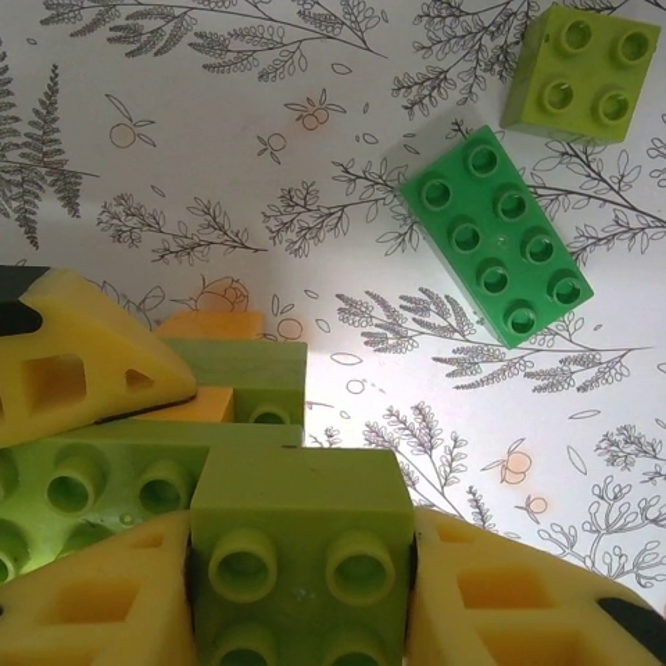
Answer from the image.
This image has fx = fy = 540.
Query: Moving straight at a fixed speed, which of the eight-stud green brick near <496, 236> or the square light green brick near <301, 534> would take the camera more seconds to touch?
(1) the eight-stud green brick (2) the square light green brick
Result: 1
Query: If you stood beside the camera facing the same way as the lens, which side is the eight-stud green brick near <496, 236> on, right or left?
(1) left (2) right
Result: 2
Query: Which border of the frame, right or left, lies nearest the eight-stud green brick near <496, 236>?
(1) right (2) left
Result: 1
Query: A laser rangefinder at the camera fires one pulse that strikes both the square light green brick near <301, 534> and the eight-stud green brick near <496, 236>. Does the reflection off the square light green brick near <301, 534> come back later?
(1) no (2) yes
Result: 1
